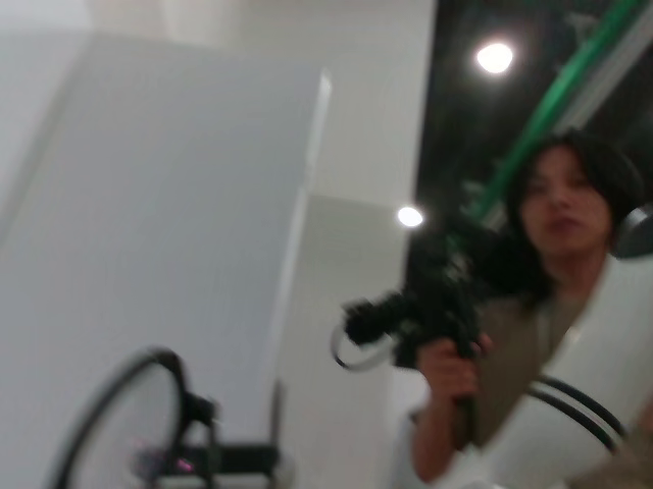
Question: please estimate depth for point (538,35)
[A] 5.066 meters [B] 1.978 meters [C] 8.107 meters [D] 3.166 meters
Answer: D

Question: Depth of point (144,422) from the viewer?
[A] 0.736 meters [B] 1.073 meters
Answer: A

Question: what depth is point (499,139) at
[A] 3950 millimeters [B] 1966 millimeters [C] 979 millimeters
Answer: A

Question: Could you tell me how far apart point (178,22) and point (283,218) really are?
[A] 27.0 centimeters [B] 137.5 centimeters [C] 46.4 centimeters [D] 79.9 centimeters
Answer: D

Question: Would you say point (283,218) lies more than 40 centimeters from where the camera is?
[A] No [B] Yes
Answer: B

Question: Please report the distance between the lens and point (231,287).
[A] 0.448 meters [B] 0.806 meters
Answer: B

